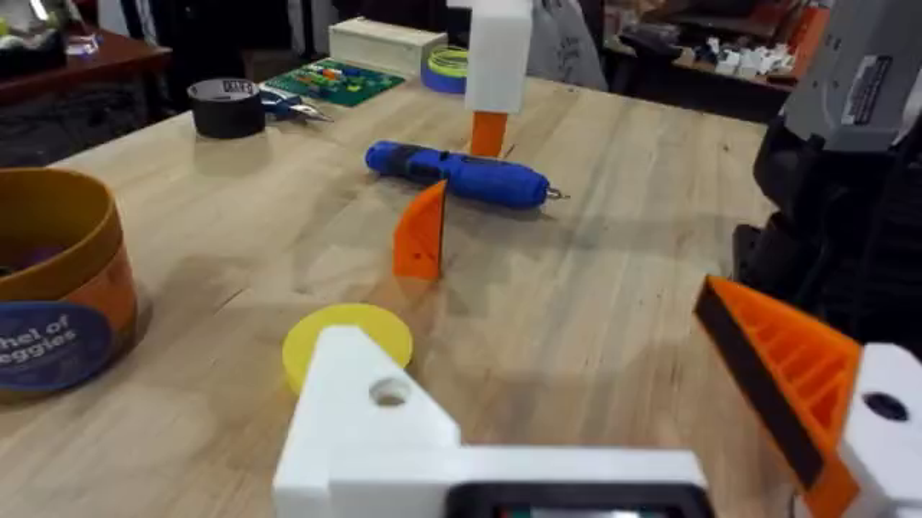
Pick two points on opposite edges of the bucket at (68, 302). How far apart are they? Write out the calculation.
Real size ≈ 14.6 cm
Edge pixels: (68, 171), (68, 386)
Apparent size = 386 − 171 = 215 px
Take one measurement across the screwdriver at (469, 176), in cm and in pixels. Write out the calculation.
Real size ≈ 22.9 cm
Edge pixels: (366, 153), (563, 197)
Apparent size = √((563 − 366)² + (197 − 153)²) = 202 px
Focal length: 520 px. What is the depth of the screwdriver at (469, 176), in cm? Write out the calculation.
Depth = focal length × real size ÷ apparent size = 520 × 22.9 ÷ 202 = 59.0 cm
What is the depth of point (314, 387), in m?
0.128
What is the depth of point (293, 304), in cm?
41.6
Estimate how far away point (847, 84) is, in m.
0.335
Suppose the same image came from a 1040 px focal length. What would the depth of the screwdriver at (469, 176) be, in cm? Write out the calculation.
Depth = focal length × real size ÷ apparent size = 1040 × 22.9 ÷ 202 = 117.9 cm
